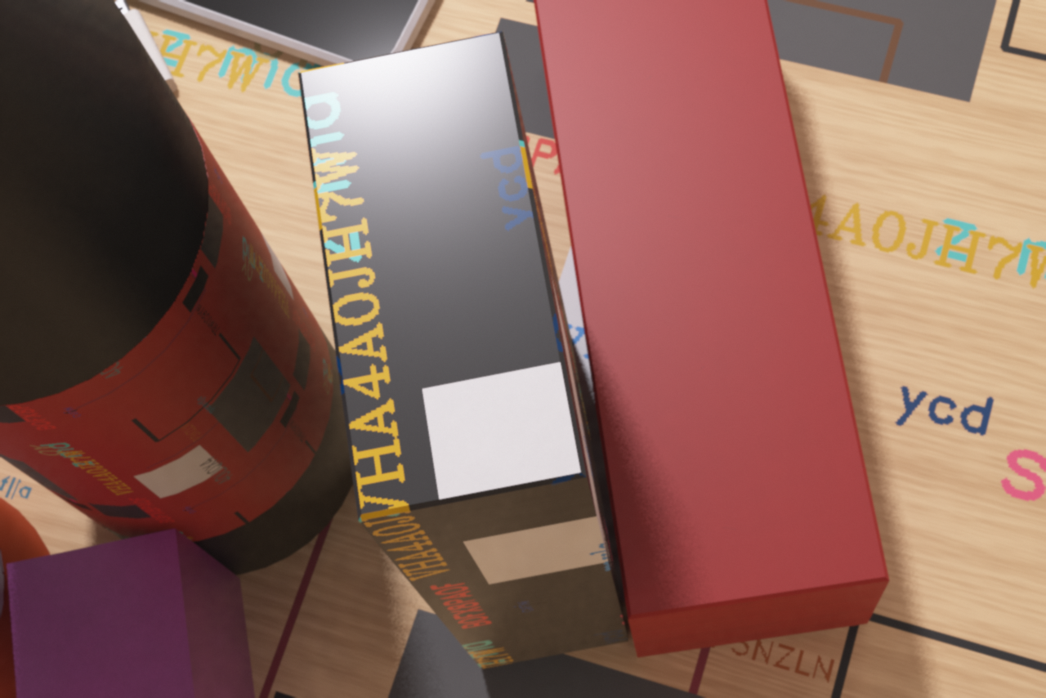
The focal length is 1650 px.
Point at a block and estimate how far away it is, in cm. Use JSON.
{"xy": [707, 325], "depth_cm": 39.0}
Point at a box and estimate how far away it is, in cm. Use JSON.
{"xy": [458, 351], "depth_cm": 28.0}
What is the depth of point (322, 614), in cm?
43.3
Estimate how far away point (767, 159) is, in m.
0.403
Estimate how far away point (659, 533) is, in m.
0.375
